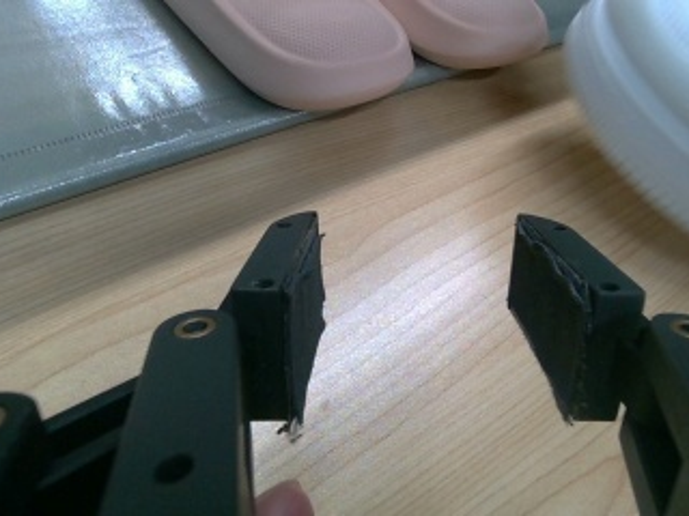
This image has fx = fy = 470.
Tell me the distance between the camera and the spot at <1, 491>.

0.054 m

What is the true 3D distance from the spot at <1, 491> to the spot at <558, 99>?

0.312 m

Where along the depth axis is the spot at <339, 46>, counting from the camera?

0.215 m

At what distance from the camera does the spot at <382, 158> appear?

0.231 m

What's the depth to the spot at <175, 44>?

0.251 m

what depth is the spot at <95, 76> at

0.230 m

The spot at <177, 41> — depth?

0.251 m

